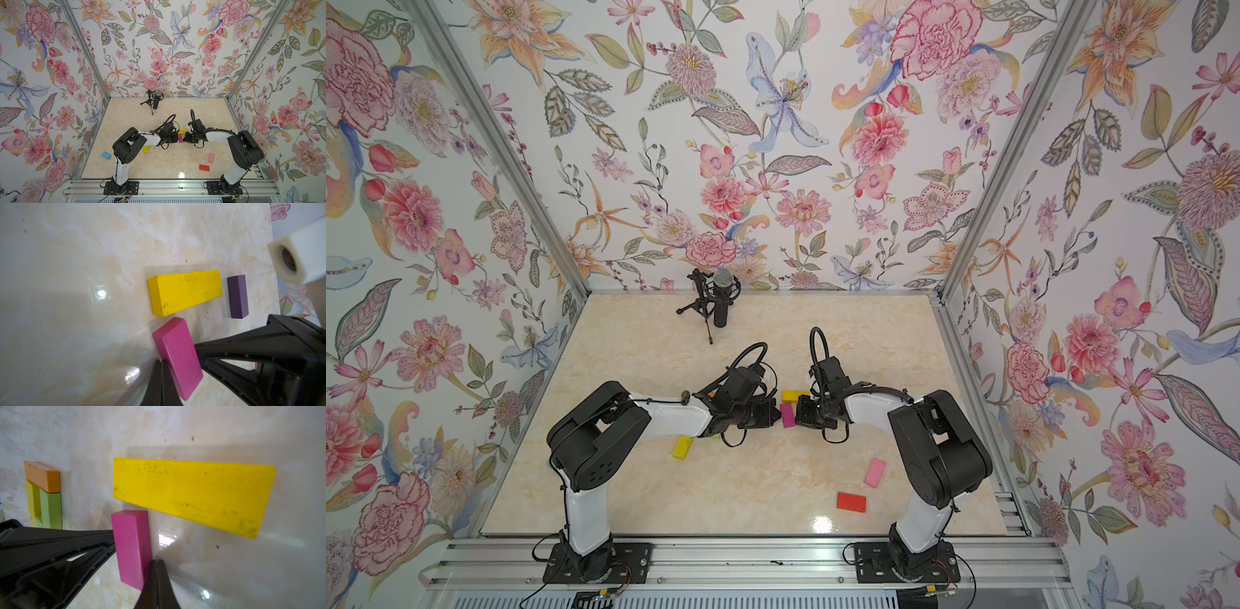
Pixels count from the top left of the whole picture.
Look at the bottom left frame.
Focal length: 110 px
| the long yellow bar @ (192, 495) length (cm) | 9.2 |
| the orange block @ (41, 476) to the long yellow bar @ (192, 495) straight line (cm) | 20.9 |
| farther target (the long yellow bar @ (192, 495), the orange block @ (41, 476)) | orange block |
